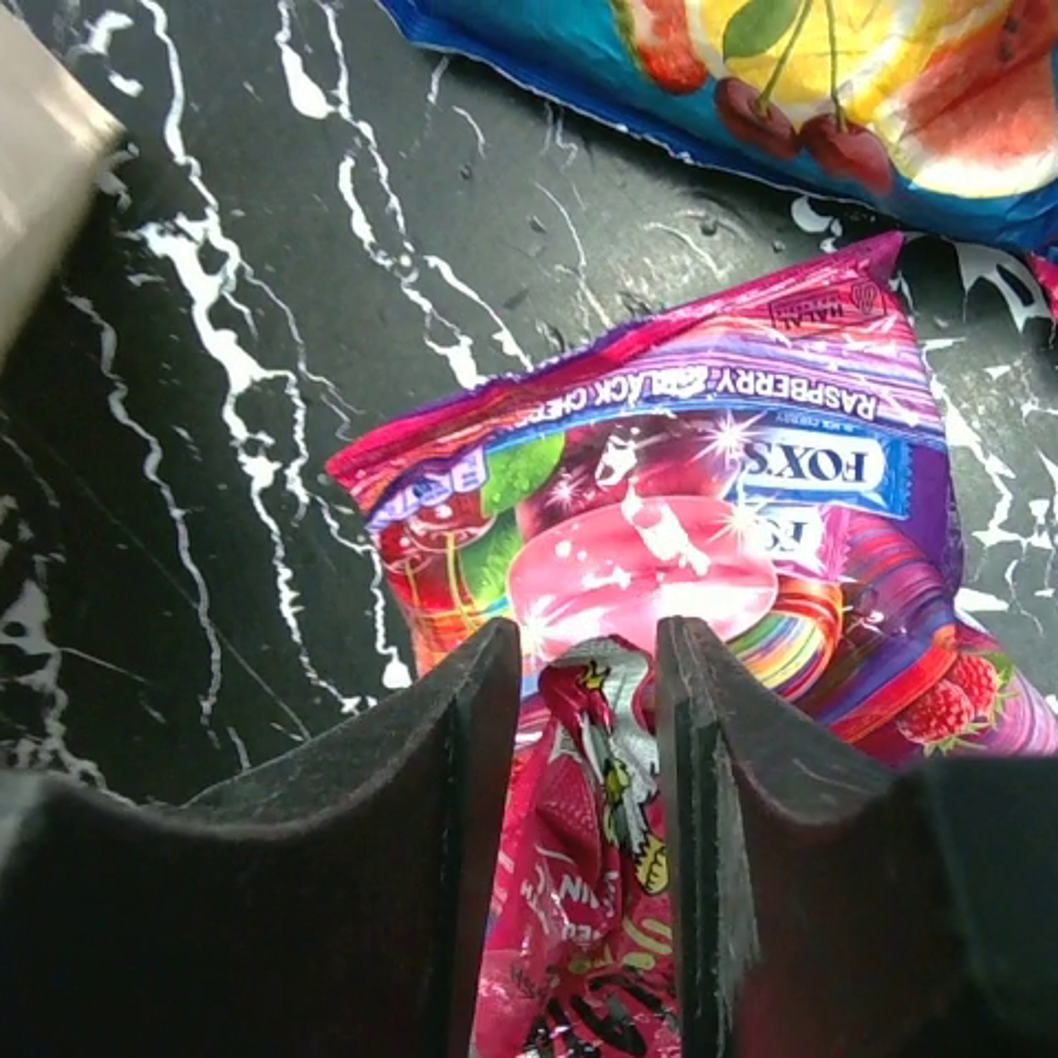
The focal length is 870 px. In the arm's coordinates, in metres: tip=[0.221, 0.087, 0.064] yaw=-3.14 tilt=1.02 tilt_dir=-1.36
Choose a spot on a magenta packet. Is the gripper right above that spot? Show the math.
Magenta packet: at (679, 508)
Spot straight below the gripper: (610, 634)
Error right in the image ≈ 0.012 m
Error up in the image ≈ 0.023 m
Image right, in the arm's axes = (cos(yaw), sin(yaw)) = (cos(-3.14), sin(-3.14)) = (-1.000, -0.002)
Image up, in the arm's axes = (-sin(yaw), cos(yaw)) = (0.002, -1.000)
Move = error right × image right + error up × image up = 0.012 × (-1.000, -0.002) + 0.023 × (0.002, -1.000) = (-0.012, -0.023) m
Goal = tip + move = (0.221, 0.087) + (-0.012, -0.023) = (0.209, 0.064) m
Distance to move = √((-0.012)² + (-0.023)²) = 0.026 m
Lined up (within 0.02 m)? 0.026 ≥ 0.02, so no
